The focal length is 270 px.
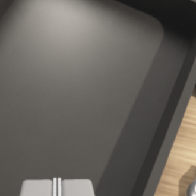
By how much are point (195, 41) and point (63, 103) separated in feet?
0.480

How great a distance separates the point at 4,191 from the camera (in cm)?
22.0

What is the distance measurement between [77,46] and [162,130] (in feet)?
0.388

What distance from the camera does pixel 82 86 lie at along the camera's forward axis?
265 mm

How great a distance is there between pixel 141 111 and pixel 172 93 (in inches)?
1.38

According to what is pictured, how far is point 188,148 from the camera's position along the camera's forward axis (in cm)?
26.4

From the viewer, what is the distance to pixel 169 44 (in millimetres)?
298

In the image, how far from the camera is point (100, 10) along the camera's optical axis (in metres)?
0.300

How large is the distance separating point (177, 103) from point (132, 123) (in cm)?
4.5

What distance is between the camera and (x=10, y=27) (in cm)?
27.6

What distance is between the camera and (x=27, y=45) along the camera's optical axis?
272 millimetres

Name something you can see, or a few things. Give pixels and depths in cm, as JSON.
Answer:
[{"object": "tray", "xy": [50, 100], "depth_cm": 25.5}]

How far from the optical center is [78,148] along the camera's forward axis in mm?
244

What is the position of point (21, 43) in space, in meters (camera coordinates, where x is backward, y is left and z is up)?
(-0.272, 0.078, 0.056)

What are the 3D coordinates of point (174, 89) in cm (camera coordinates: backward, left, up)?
(-27.0, -7.3, 0.8)
